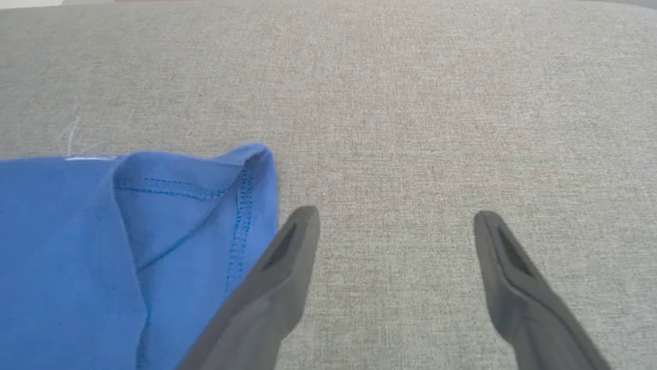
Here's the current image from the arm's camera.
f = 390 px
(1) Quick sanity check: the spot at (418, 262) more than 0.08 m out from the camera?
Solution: yes
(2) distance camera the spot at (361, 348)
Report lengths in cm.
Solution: about 14.6 cm
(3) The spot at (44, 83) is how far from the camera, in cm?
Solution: about 24.8 cm
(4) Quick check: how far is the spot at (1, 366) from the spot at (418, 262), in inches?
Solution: about 6.2 in
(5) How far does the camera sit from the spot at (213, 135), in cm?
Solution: about 21.0 cm
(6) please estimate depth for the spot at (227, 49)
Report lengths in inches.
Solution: about 10.0 in
